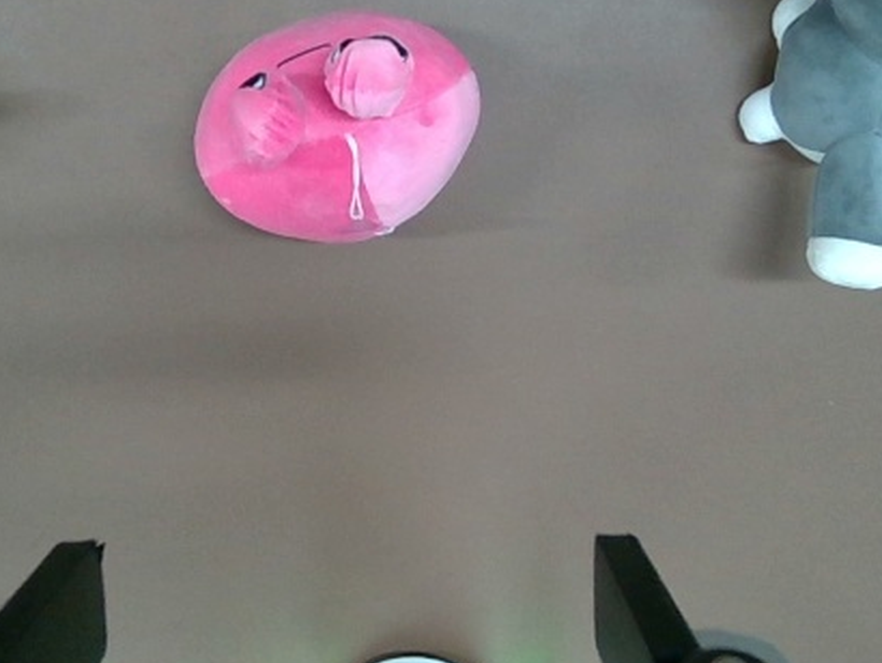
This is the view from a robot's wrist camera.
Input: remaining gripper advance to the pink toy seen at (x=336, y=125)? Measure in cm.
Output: 32.9 cm
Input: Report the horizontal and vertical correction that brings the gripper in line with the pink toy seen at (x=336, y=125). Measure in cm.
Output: Left 2.6 cm, then up 9.3 cm
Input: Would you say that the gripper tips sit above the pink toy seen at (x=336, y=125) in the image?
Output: No
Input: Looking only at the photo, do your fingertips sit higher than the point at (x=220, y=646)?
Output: Yes
